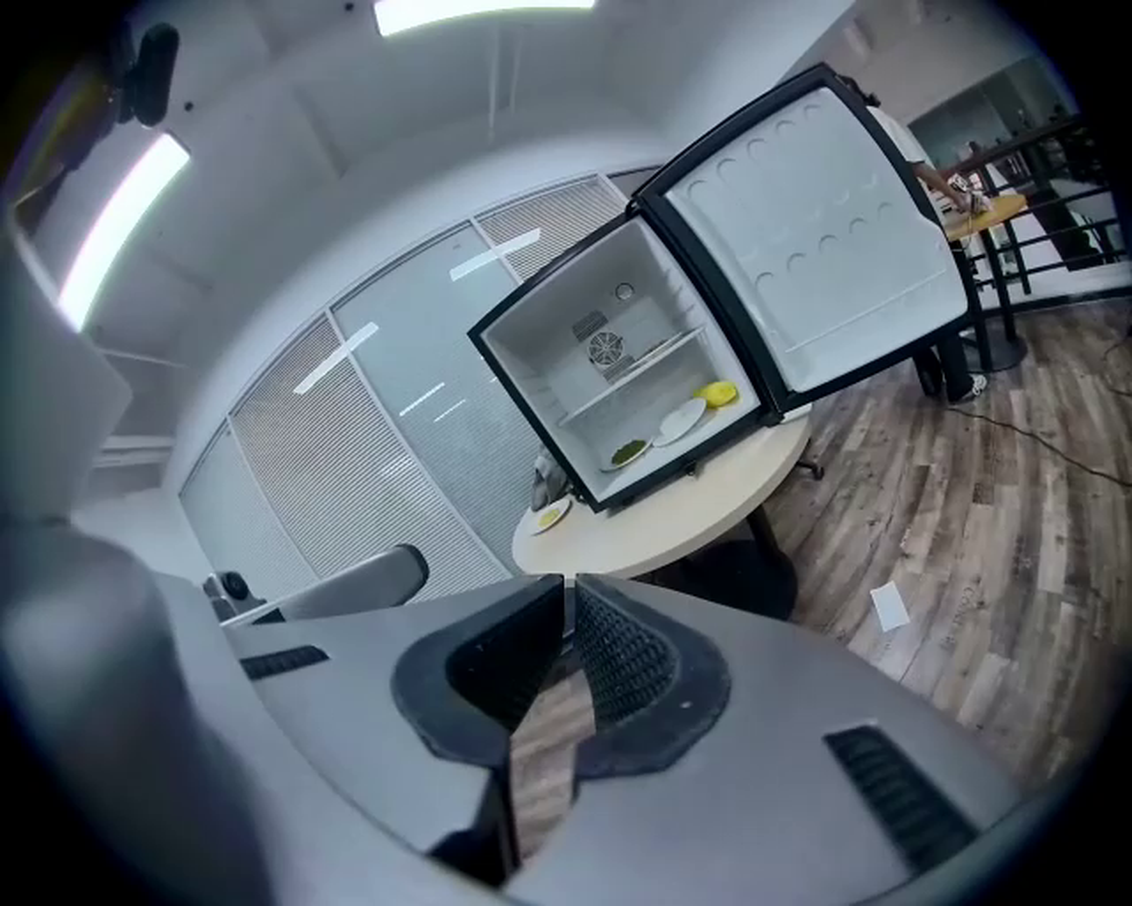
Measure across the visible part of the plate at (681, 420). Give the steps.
Physical span ≈ 14.1 cm
Edge pixels: (654, 441), (707, 402)
Span in the image = √((707 - 654)² + (441 - 402)²) = 66 px
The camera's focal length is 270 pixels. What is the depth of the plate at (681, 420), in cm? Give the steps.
Depth = focal length × physical span / span in the image = 270 × 14.1 / 66 = 57.7 cm
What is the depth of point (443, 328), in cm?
146.0
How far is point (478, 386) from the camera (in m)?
1.501
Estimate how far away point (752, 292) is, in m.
0.331
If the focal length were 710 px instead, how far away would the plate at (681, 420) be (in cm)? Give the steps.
Depth = focal length × physical span / span in the image = 710 × 14.1 / 66 = 151.7 cm
